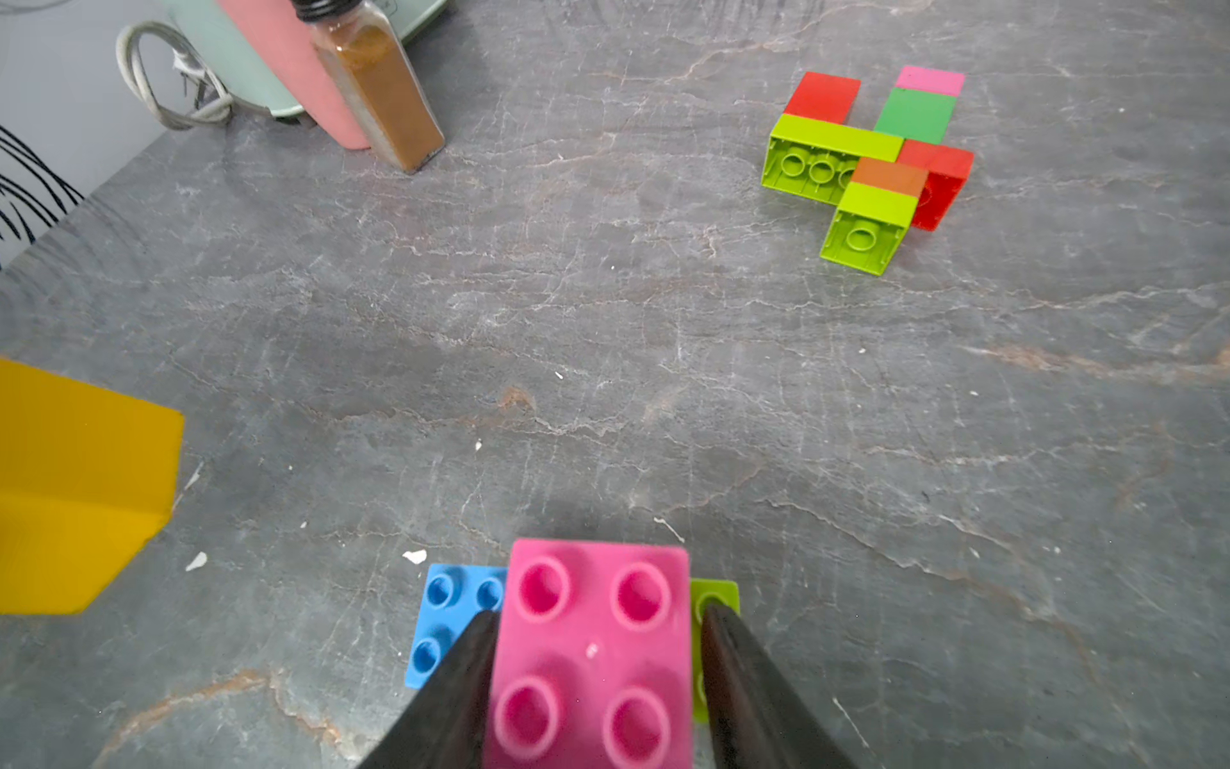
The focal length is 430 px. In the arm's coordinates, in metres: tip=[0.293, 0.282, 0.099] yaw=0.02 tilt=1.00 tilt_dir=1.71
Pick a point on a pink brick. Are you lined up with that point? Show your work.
Pink brick: pixel (594, 652)
Where the gripper would land if lowered vertically: (605, 628)
Error right in the picture ~ 0.003 m
Error up in the picture ~ -0.004 m
Picture right, in the arm's axes = (cos(yaw), sin(yaw)) = (cos(0.02), sin(0.02)) = (1.000, 0.020)
Picture up, in the arm's axes = (-sin(yaw), cos(yaw)) = (-0.020, 1.000)
Move = error right * picture right + error up * picture up = 0.003 * (1.000, 0.020) + (-0.004) * (-0.020, 1.000) = (0.003, -0.004) m
New position = tip + move = (0.293, 0.282) + (0.003, -0.004) = (0.296, 0.278) m
Length of the move = sqrt(0.003**2 + (-0.004)**2) = 0.005 m
Lined up (within 0.02 m)? 0.005 < 0.02, so yes
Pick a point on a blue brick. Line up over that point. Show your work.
Blue brick: pixel (443, 620)
Where the gripper would land if lowered vertically: (605, 628)
Error right in the picture ~ -0.053 m
Error up in the picture ~ 0.003 m
Picture right, in the arm's axes = (cos(yaw), sin(yaw)) = (cos(0.02), sin(0.02)) = (1.000, 0.020)
Picture up, in the arm's axes = (-sin(yaw), cos(yaw)) = (-0.020, 1.000)
Move = error right * picture right + error up * picture up = -0.053 * (1.000, 0.020) + 0.003 * (-0.020, 1.000) = (-0.053, 0.002) m
New position = tip + move = (0.293, 0.282) + (-0.053, 0.002) = (0.240, 0.284) m
Length of the move = sqrt((-0.053)**2 + 0.002**2) = 0.053 m
Lined up before the move (within 0.02 m)? 0.053 >= 0.02, so no
